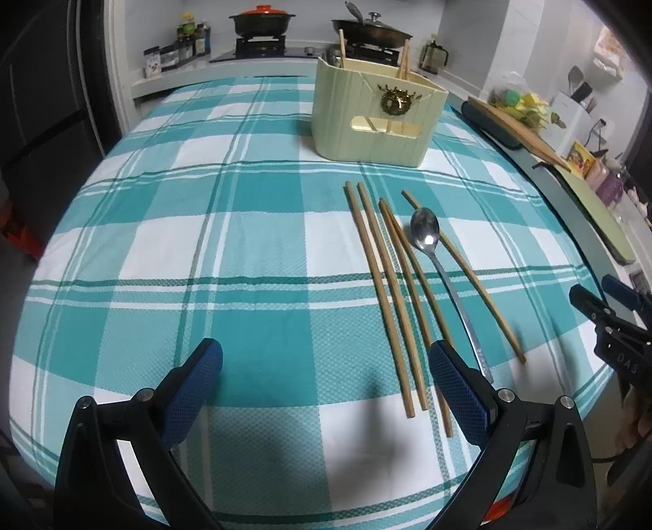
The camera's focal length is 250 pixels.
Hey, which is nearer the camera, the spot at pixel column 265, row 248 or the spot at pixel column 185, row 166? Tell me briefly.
Going with the spot at pixel column 265, row 248.

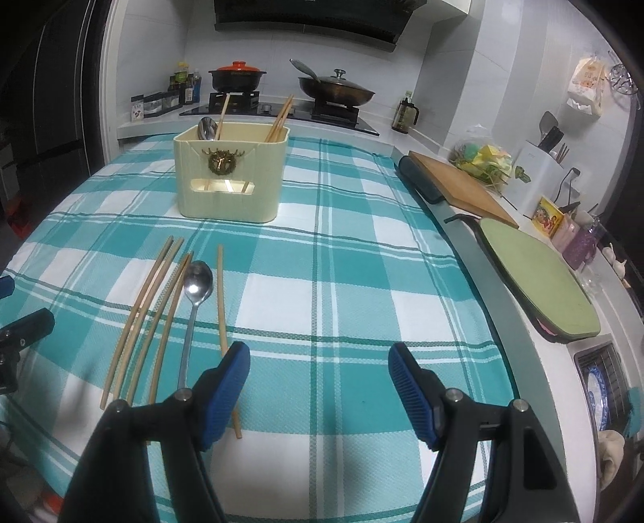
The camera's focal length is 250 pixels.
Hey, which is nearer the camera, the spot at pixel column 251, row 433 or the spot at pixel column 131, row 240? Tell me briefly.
Going with the spot at pixel column 251, row 433.

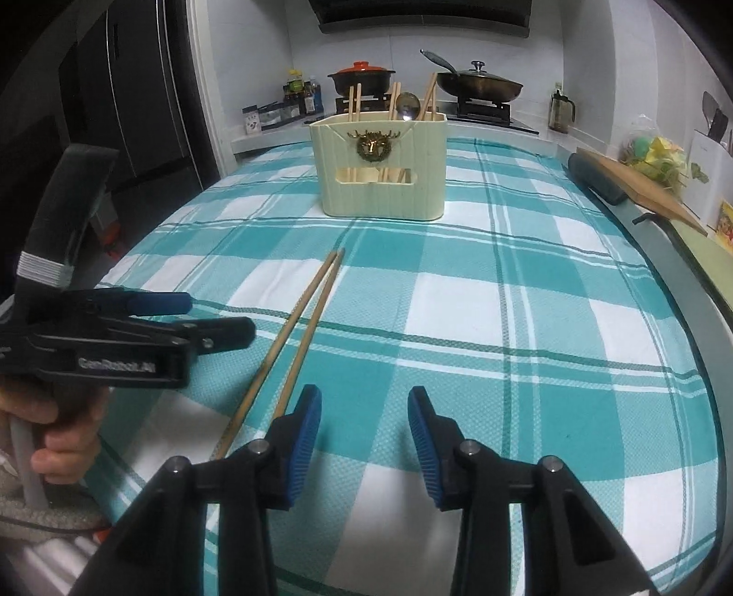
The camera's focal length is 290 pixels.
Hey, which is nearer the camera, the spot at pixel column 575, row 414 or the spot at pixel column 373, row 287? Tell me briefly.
Going with the spot at pixel column 575, row 414.

